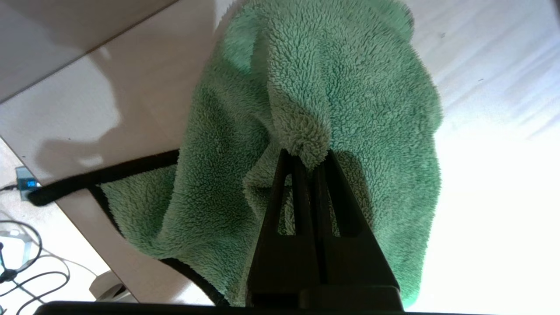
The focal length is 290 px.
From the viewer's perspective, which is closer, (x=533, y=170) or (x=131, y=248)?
(x=131, y=248)

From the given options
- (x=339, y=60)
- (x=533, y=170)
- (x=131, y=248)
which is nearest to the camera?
(x=339, y=60)

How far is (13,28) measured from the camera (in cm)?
12.4

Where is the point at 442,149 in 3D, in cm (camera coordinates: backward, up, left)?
(-18.5, 0.8, -10.6)

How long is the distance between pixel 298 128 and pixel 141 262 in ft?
0.397

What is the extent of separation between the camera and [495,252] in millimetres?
206

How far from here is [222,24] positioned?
0.148m

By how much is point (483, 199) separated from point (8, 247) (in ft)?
3.862

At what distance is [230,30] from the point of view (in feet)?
0.416

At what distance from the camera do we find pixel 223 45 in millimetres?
131

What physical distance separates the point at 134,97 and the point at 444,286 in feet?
0.780

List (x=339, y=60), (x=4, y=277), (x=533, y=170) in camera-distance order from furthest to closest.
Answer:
(x=4, y=277)
(x=533, y=170)
(x=339, y=60)

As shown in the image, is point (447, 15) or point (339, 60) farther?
point (447, 15)

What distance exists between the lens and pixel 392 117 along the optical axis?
134mm

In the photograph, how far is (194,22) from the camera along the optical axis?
14.6cm

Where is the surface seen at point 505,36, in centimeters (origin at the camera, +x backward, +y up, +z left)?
(-17.8, 7.9, -14.2)

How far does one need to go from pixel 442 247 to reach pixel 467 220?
0.026m

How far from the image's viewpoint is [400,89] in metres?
0.136

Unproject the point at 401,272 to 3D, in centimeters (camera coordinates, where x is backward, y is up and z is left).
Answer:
(-14.6, -5.8, -6.3)

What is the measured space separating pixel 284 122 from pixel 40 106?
0.411 ft

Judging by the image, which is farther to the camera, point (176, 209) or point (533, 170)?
point (533, 170)

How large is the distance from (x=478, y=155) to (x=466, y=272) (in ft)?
0.282

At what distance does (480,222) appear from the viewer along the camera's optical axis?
199 mm
